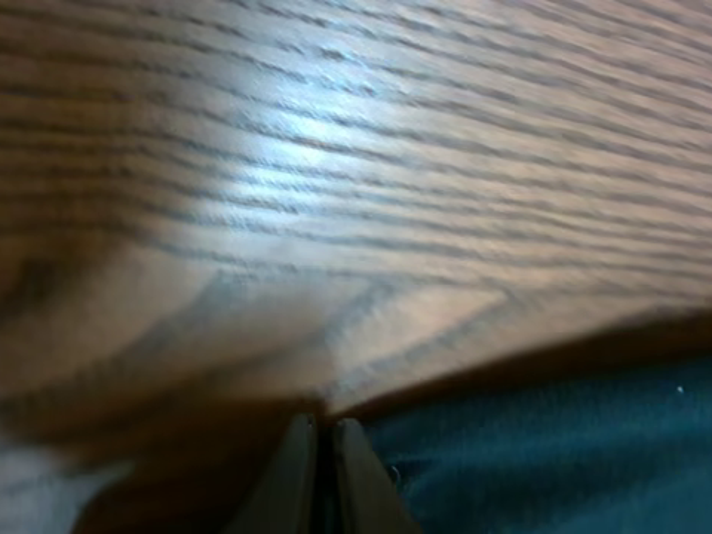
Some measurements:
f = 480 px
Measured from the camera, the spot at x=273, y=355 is 0.095 m away.
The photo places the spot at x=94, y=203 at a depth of 0.076 m.
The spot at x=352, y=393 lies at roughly 0.104 m from the camera.
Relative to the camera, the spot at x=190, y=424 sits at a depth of 0.092 m.
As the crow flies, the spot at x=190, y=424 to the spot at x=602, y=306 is 0.101 m.
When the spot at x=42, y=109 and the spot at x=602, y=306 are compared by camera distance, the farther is the spot at x=602, y=306.
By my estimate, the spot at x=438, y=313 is 0.106 m from the camera.
